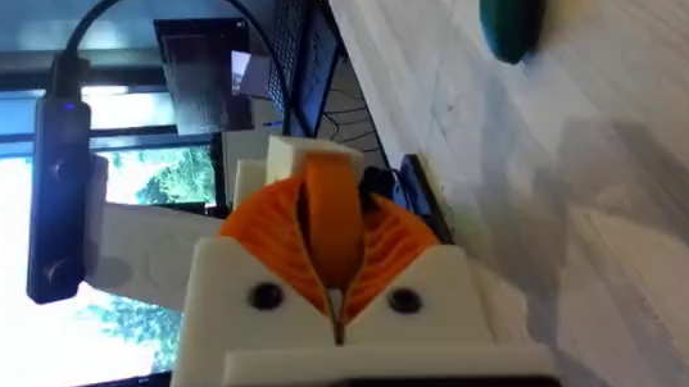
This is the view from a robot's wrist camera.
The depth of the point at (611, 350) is 10 inches.
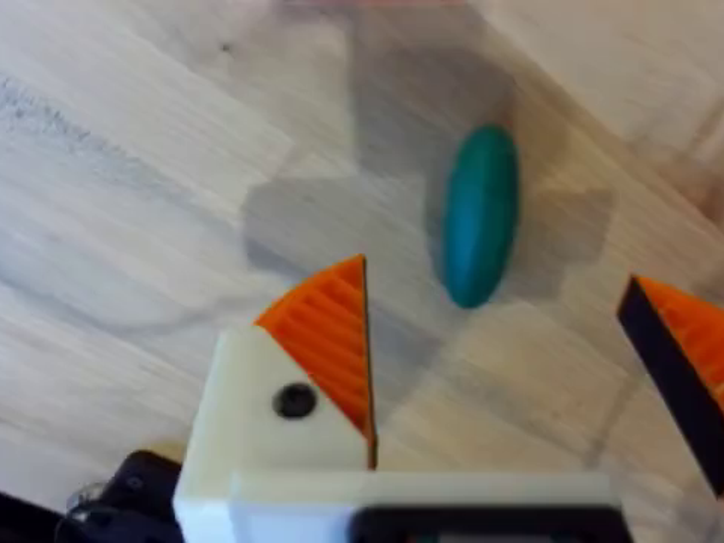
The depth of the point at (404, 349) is 12 inches.
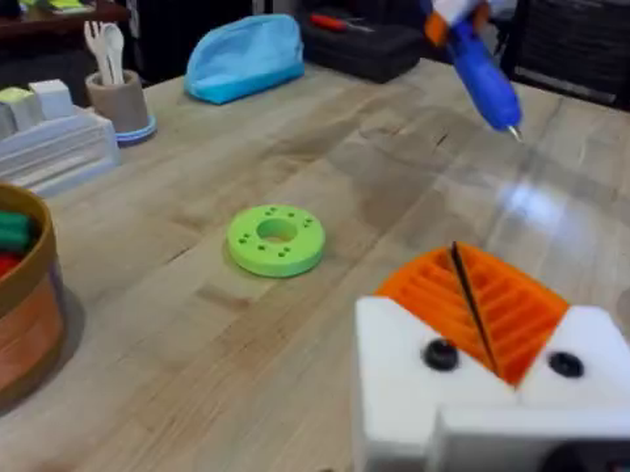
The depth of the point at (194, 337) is 14 inches.
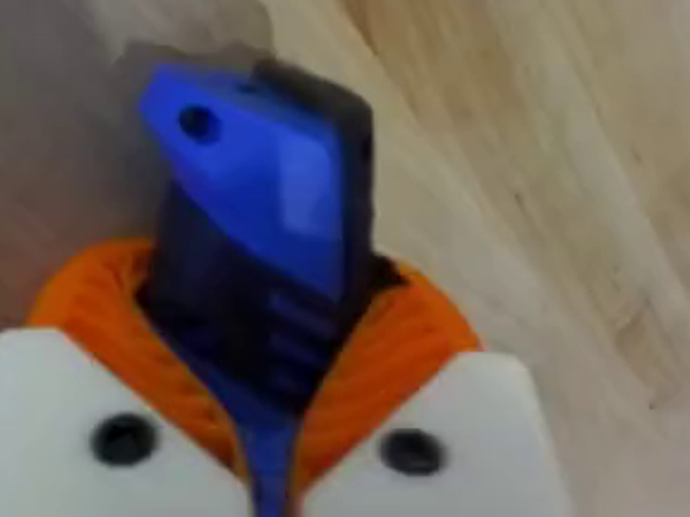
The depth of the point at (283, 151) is 6 inches.
